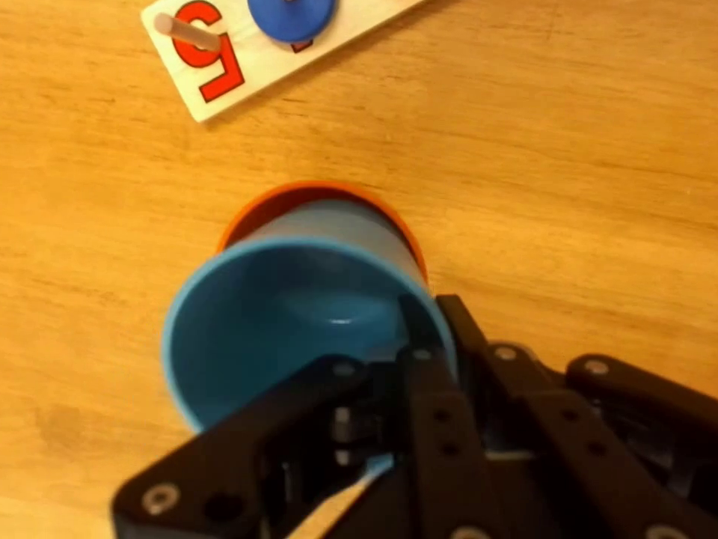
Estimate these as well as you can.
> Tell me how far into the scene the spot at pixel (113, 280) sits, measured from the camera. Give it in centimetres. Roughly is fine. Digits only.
30
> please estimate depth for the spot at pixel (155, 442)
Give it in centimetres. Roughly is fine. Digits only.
33
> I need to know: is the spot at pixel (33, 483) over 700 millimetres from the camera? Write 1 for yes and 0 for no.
0
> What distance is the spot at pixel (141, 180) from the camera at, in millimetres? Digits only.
284
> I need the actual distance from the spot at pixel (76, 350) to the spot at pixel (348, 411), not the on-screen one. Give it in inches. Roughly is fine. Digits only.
10
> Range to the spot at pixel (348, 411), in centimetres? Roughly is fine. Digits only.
12
